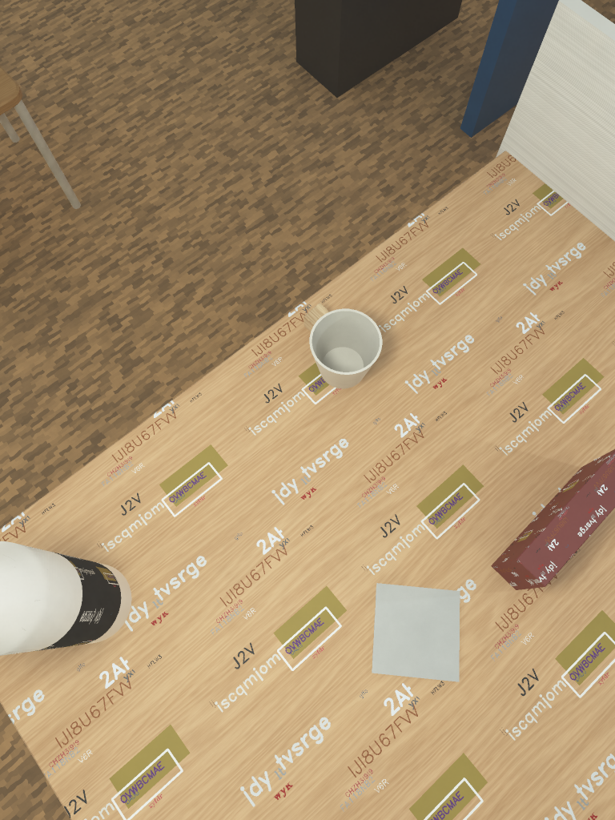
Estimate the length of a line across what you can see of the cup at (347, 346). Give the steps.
True size ~ 9.1 cm
Opposite edges: (330, 311), (363, 377)
Size in the image = sqrt((363 - 330)**2 + (377 - 311)**2) = 74 px
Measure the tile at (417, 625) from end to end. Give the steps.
True size ~ 9.5 cm
Opposite edges: (413, 676), (421, 588)
Size in the image = sqrt((421 - 413)**2 + (676 - 588)**2) = 88 px
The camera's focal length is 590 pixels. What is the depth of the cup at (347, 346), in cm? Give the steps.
Depth = focal length * true size / size in the image = 590 * 9.1 / 74 = 72.6 cm
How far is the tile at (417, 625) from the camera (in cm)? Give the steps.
Depth = focal length * true size / size in the image = 590 * 9.5 / 88 = 63.7 cm
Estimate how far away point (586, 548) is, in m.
0.700
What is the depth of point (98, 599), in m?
0.577
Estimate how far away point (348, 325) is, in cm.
74.2
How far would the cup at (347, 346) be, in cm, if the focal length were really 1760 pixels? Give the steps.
Depth = focal length * true size / size in the image = 1760 * 9.1 / 74 = 216.4 cm
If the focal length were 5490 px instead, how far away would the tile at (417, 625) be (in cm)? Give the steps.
Depth = focal length * true size / size in the image = 5490 * 9.5 / 88 = 592.7 cm
